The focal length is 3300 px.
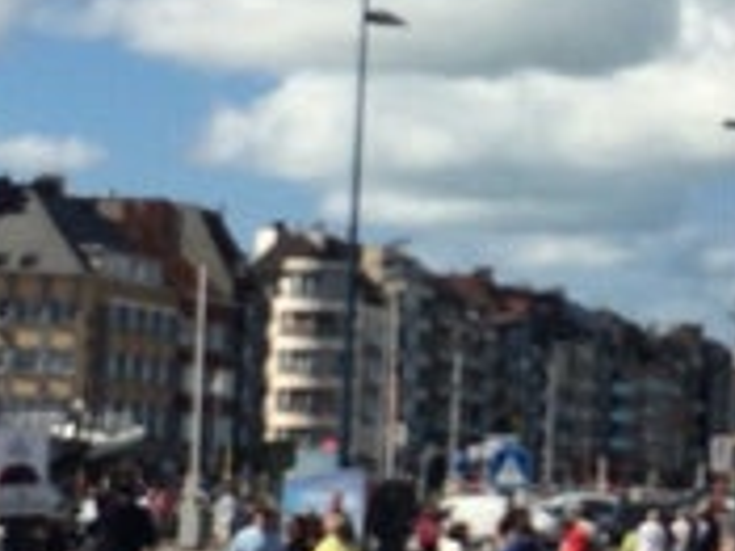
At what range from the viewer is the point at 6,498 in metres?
30.6

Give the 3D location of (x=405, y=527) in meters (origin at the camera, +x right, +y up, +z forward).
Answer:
(0.39, -2.54, 33.59)

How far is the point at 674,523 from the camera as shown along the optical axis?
1731 inches

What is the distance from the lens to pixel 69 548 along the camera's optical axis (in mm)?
49560

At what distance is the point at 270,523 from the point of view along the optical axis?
30.0 m

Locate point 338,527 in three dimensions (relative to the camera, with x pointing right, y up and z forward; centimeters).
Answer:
(-25, -221, 2928)

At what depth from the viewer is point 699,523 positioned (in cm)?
3860

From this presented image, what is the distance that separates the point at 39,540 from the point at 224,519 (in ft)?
118

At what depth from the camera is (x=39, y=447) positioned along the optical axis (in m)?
42.9

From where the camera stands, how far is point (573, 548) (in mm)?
32370

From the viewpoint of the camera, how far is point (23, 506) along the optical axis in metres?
30.7

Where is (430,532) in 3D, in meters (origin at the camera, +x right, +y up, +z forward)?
(0.80, -3.21, 41.73)

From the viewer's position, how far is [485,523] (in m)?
65.6
